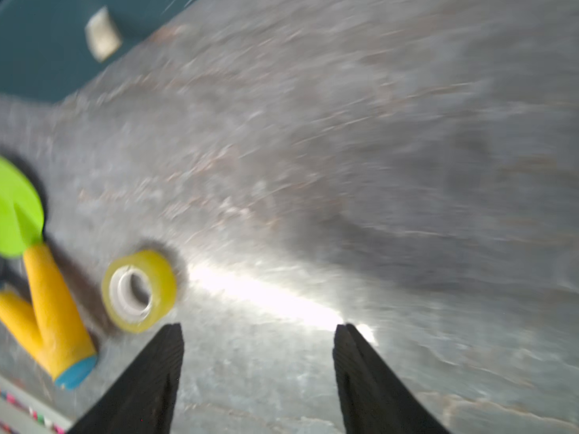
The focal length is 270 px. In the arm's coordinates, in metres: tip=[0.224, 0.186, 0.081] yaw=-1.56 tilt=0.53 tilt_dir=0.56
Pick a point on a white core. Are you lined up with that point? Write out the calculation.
White core: pixel (138, 290)
Going straight down, the gripper lands at: (290, 277)
Error right in the image ≈ -0.114 m
Error up in the image ≈ -0.021 m
Image right, in the arm's axes = (cos(yaw), sin(yaw)) = (cos(-1.56), sin(-1.56)) = (0.011, -1.000)
Image up, in the arm's axes = (-sin(yaw), cos(yaw)) = (1.000, 0.011)
Move = error right · image right + error up · image up = -0.114 · (0.011, -1.000) + (-0.021) · (1.000, 0.011) = (-0.022, 0.114) m
Goal = tip + move = (0.224, 0.186) + (-0.022, 0.114) = (0.202, 0.300) m
Length of the move = √((-0.022)² + 0.114²) = 0.116 m
Lined up (within 0.02 m)? 0.116 ≥ 0.02, so no
